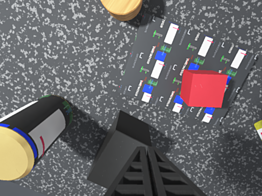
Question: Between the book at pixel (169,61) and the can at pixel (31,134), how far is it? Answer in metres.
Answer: ~0.198 metres

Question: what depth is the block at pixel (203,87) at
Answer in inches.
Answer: ~8.3 inches

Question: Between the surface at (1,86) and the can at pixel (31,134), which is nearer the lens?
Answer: the can at pixel (31,134)

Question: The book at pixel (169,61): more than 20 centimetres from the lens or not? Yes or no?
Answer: yes

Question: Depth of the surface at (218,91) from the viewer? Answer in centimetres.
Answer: ~21.2 centimetres

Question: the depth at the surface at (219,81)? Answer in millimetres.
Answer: ~208 millimetres

